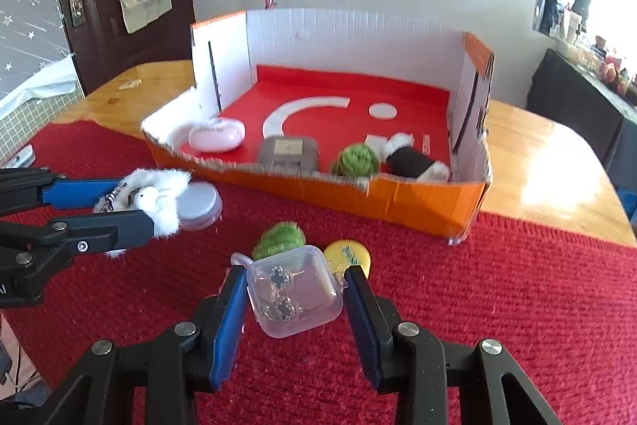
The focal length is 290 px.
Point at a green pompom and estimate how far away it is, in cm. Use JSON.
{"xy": [285, 236], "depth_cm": 16.3}
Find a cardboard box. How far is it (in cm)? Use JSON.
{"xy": [393, 47], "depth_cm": 28.3}
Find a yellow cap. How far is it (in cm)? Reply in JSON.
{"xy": [344, 253], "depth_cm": 16.6}
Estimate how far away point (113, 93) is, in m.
0.46
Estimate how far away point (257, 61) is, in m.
0.36
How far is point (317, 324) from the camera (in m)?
0.10
